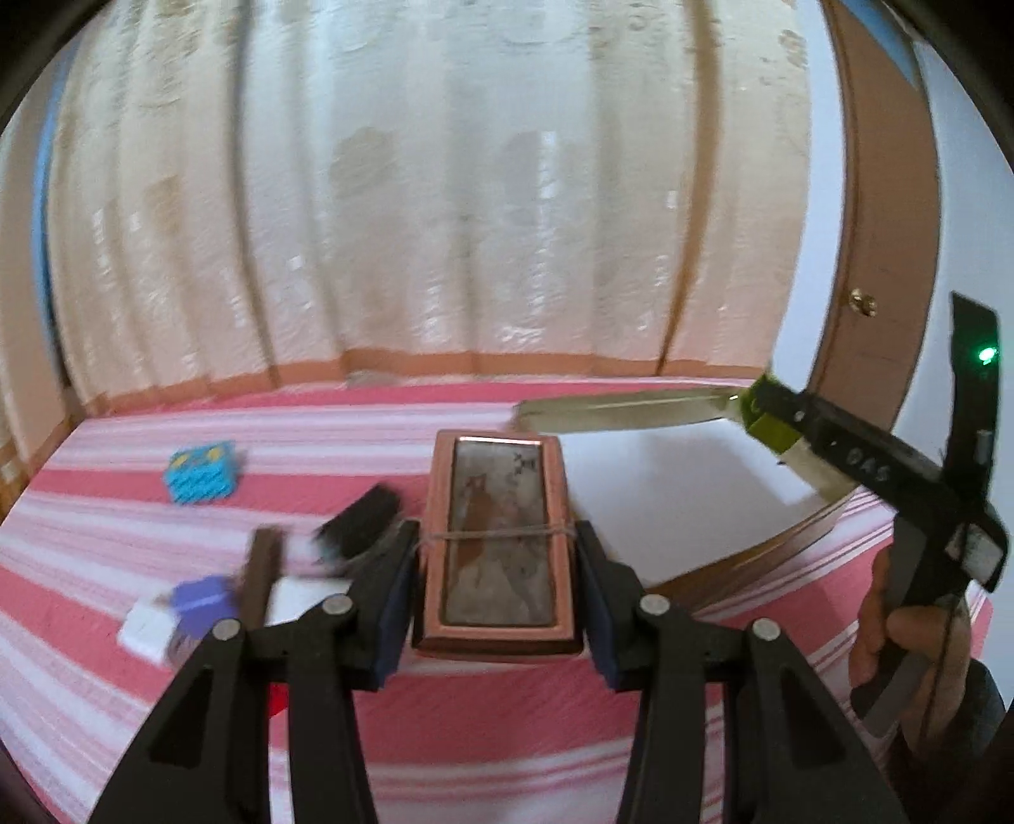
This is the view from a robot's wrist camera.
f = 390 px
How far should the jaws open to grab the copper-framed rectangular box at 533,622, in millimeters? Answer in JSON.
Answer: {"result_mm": 40}
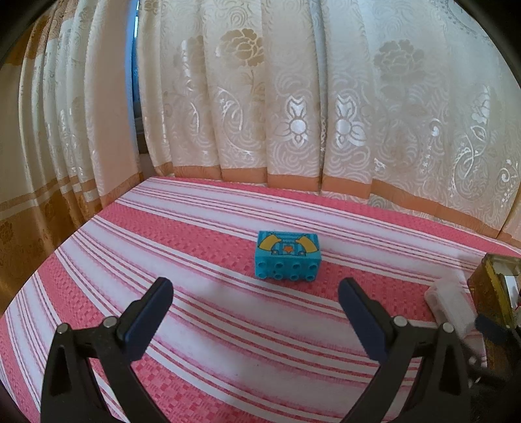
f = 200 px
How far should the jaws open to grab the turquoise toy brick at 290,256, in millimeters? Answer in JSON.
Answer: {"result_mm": 62}
